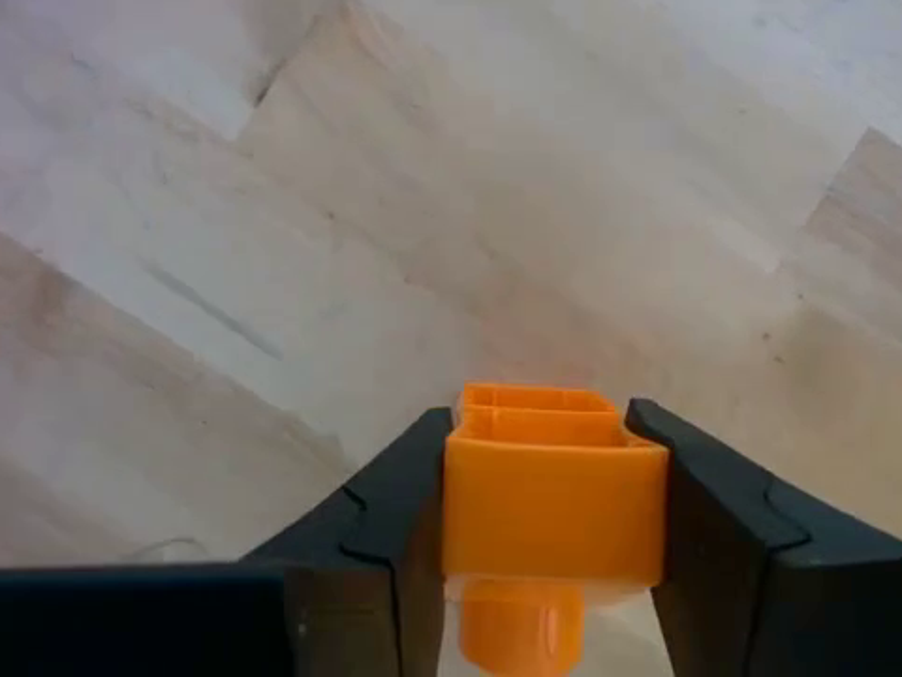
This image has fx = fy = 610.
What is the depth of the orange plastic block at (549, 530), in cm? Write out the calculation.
Actual span ≈ 3.0 cm
Edge pixels: (444, 528), (666, 534)
Span in pixels = √((666 − 444)² + (534 − 528)²) = 222 px
Distance = focal length × actual span / span in pixels = 610 × 3.0 / 222 = 8.2 cm
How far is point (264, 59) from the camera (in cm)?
14.0
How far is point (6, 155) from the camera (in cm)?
13.9
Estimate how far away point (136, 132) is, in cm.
14.0
